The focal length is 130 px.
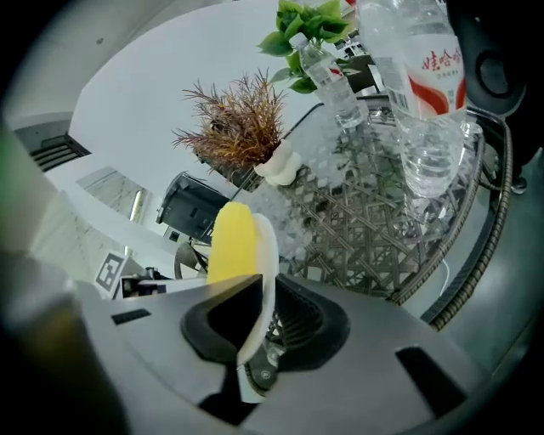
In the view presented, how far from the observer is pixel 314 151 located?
31.8cm

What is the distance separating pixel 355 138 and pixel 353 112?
59mm

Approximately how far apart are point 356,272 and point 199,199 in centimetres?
141.2

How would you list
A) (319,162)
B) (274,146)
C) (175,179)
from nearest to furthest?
1. (274,146)
2. (319,162)
3. (175,179)

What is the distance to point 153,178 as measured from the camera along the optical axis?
1.446 metres

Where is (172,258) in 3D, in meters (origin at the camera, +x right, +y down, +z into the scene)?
(-1.160, 0.526, 1.248)

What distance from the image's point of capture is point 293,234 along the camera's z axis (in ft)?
0.791

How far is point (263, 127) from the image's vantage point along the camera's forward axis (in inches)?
8.08

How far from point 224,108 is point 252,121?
0.052 m

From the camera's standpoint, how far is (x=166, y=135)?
1.187m

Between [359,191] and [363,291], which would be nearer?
[363,291]

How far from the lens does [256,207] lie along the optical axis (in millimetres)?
391

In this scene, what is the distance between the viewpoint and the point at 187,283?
13.4 centimetres

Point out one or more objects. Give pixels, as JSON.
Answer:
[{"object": "plate", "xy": [265, 259]}]

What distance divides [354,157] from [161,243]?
186.7 centimetres

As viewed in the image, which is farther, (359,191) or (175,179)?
(175,179)

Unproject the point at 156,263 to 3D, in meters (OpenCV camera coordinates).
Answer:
(-1.351, 0.591, 1.169)

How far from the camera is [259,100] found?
184mm
